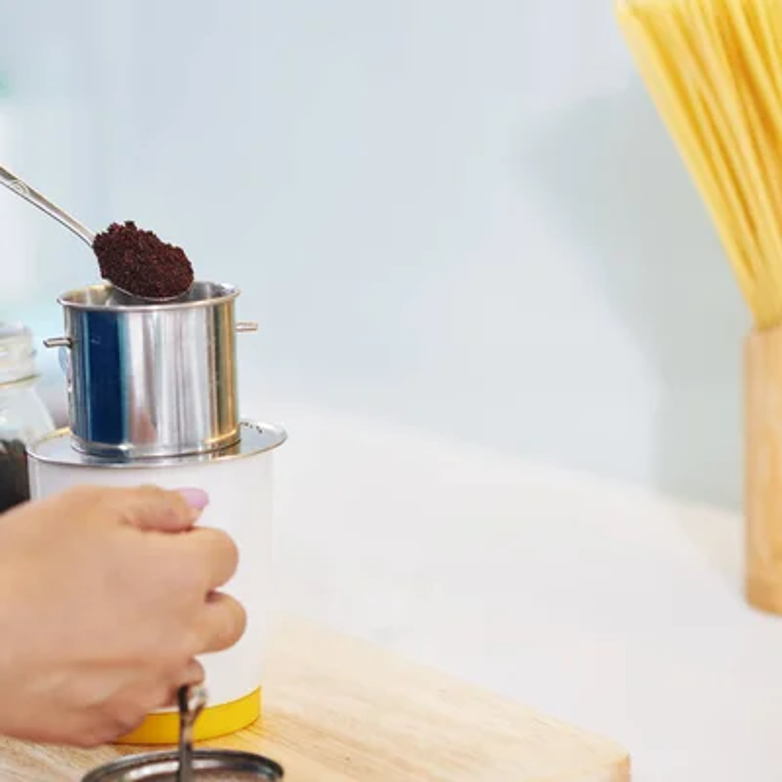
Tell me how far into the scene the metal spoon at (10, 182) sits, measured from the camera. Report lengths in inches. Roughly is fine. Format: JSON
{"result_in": 38}

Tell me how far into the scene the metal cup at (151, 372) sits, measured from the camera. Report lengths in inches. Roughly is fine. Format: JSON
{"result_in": 34}

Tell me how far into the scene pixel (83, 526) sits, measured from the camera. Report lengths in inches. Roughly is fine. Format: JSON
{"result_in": 30}

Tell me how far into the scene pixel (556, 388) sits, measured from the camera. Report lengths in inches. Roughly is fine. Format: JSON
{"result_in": 48}

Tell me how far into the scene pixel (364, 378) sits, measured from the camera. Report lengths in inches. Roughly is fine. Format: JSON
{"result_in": 53}

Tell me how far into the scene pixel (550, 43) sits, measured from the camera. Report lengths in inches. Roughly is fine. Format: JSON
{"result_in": 47}

